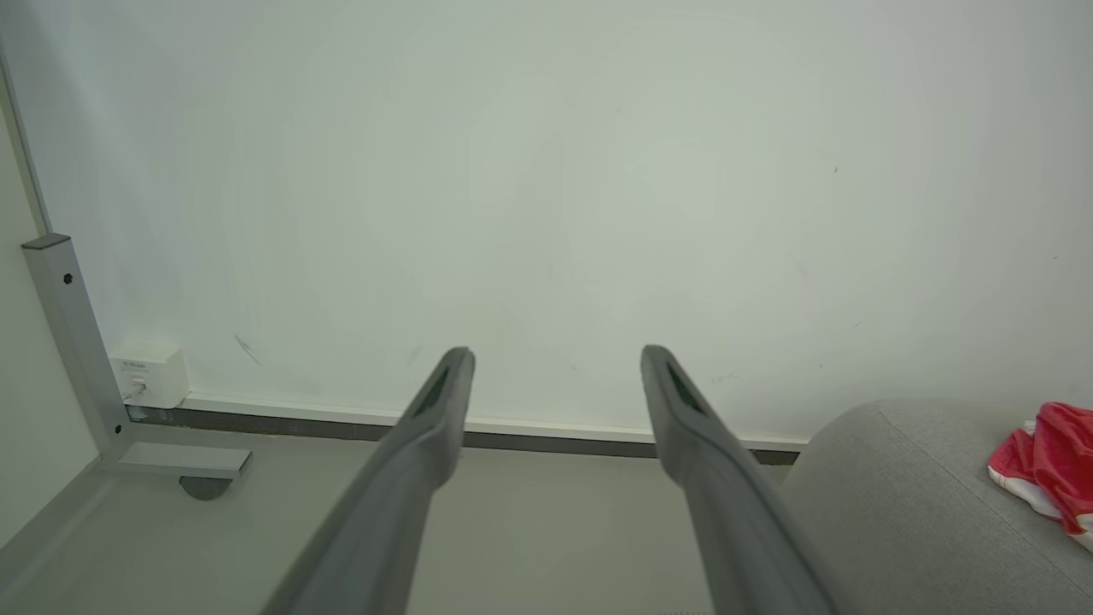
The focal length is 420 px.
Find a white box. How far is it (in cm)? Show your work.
Position in the image: (149, 376)
Opposite edges: (142, 342), (160, 407)
Apparent size = sqrt((160 - 142)**2 + (407 - 342)**2) = 67 px
Physical size ~ 10.7 cm
Depth = focal length * physical size / apparent size = 420 * 10.7 / 67 = 67.1 cm
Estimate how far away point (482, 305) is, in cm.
67.4
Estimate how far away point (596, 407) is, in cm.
79.7
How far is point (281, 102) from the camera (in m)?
0.516
